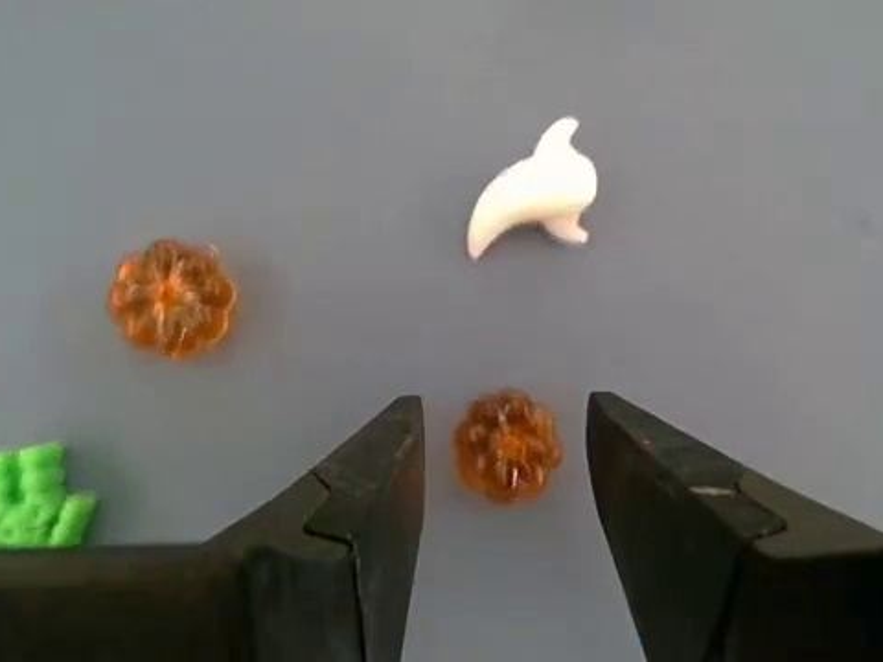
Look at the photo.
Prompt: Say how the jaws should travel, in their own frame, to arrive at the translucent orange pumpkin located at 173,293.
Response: left by 6.2 cm, up by 2.2 cm, forward by 1.5 cm

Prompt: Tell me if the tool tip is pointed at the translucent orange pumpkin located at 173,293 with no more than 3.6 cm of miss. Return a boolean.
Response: false

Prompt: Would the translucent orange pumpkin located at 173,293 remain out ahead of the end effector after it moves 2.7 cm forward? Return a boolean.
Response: false

